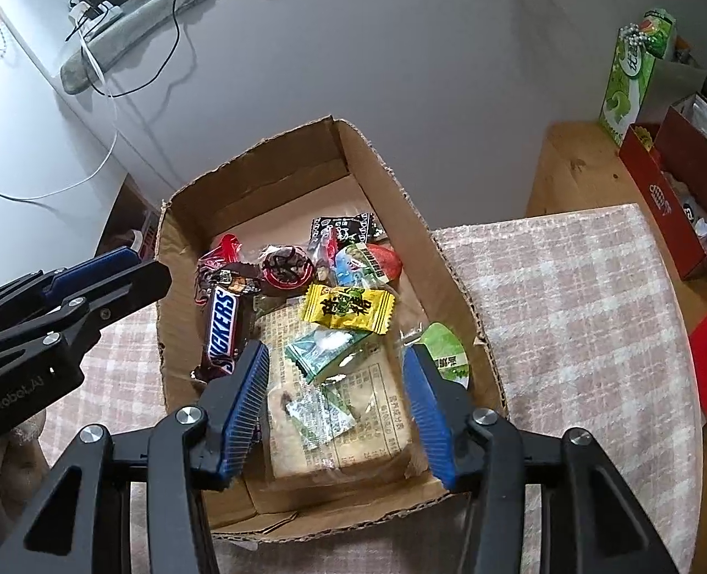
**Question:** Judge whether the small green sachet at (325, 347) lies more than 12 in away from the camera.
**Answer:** No

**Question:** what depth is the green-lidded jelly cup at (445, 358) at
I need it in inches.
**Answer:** Somewhere near 7.0 in.

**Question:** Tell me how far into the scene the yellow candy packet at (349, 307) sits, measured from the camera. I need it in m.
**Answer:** I'd estimate 0.176 m.

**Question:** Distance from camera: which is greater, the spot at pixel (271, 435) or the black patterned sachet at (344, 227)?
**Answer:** The black patterned sachet at (344, 227) lies farther out.

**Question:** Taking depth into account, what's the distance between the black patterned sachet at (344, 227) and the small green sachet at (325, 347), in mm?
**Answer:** That's roughly 107 mm.

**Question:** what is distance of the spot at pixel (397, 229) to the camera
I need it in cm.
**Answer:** It's roughly 22.4 cm from the lens.

